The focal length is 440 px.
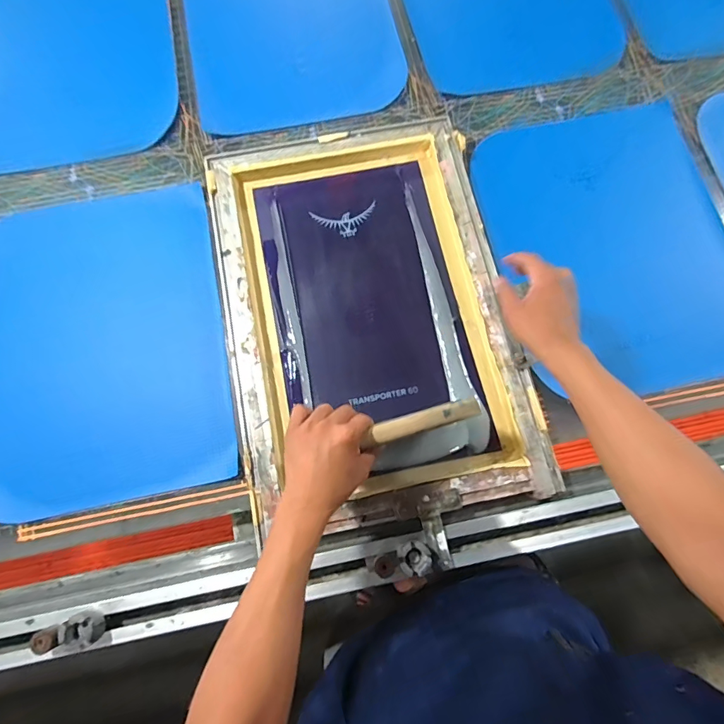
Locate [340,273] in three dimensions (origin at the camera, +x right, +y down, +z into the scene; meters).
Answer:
(-0.033, -0.131, 0.662)

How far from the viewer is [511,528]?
54.8 centimetres

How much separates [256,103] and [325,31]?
20.3cm

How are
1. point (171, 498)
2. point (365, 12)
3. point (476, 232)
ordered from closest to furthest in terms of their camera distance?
1. point (171, 498)
2. point (476, 232)
3. point (365, 12)

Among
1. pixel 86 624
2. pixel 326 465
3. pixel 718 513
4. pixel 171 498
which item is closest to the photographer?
pixel 718 513

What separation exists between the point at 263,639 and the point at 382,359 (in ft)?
1.231

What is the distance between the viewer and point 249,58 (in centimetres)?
80.0

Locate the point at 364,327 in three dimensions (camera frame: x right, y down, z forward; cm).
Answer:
(0.3, -5.0, 64.2)

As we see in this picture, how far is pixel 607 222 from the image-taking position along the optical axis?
714mm

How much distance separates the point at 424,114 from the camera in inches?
29.31

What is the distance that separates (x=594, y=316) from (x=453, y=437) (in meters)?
0.352

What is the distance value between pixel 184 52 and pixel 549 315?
792 mm

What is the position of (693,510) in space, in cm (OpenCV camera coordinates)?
(25.5, 11.5, 34.1)

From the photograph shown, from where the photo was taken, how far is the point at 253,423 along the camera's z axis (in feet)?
1.905

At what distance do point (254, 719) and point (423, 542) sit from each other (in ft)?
0.880

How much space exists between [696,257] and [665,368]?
0.570ft

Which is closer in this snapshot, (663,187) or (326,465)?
(326,465)

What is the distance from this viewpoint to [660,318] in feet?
2.298

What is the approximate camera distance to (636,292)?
710 mm

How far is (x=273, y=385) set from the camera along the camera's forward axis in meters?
0.619

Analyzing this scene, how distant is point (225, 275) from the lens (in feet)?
2.105

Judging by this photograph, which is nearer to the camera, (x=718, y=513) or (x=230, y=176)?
(x=718, y=513)
